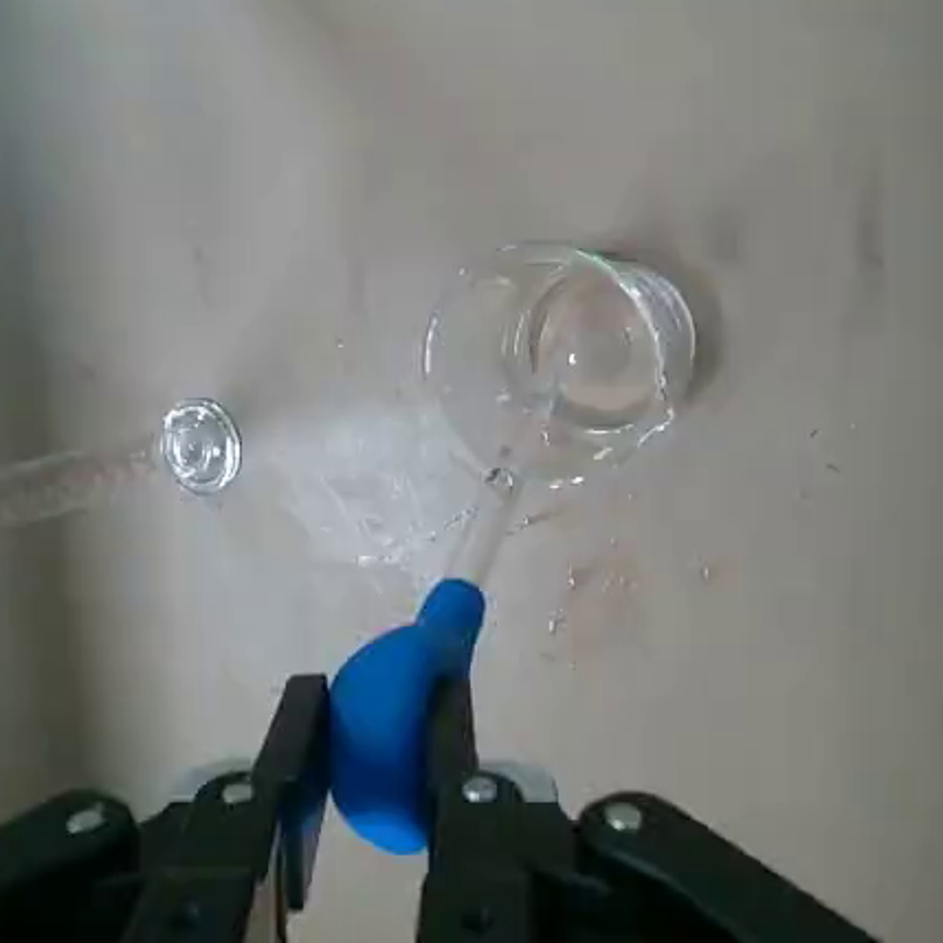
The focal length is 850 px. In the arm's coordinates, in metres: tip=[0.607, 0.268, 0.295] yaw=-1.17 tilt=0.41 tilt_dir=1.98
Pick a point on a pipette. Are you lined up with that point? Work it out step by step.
Pipette: pixel (390, 724)
Going straight down, the gripper lands at: (648, 463)
Offset right in the image ≈ 0.009 m, ignoring height (the point only appears left of the landing spot because of the viewpoint)
Offset up in the image ≈ 0.007 m, ignoring height (the point only appears below the landing spot because of the viewpoint)
Image right, in the arm's axes = (cos(yaw), sin(yaw)) = (cos(-1.17), sin(-1.17)) = (0.390, -0.921)
Image up, in the arm's axes = (-sin(yaw), cos(yaw)) = (0.921, 0.390)
Move = offset right · image right + offset up · image up = 0.009 · (0.390, -0.921) + 0.007 · (0.921, 0.390) = (0.010, -0.006) m
Goal = tip + move = (0.607, 0.268) + (0.010, -0.006) = (0.617, 0.262) m
Length of the move = √(0.010² + (-0.006)²) = 0.012 m
Lined up (within 0.02 m)? 0.012 < 0.02, so yes
